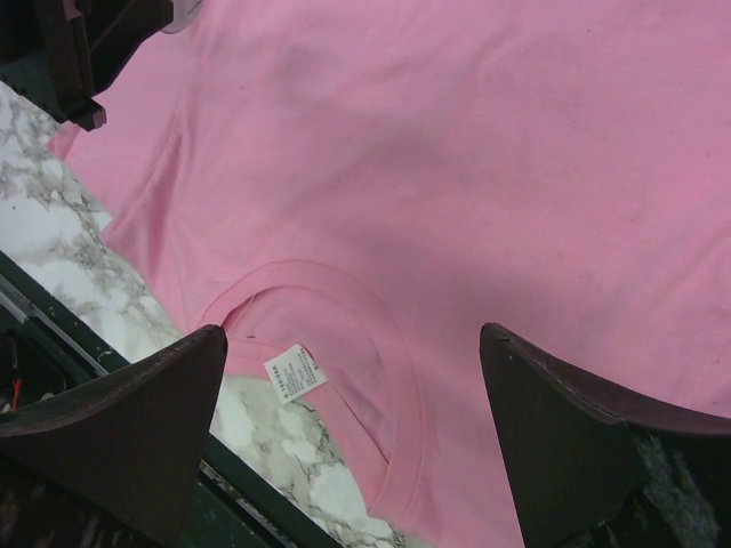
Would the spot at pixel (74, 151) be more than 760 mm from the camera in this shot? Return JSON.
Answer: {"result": false}
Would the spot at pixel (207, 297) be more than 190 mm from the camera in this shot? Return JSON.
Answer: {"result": true}
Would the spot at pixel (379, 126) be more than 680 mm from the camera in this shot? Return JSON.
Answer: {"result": false}
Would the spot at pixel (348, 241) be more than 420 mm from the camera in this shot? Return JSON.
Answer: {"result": false}
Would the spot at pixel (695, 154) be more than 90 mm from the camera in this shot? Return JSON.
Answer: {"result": true}
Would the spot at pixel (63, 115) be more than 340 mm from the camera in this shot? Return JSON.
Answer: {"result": false}
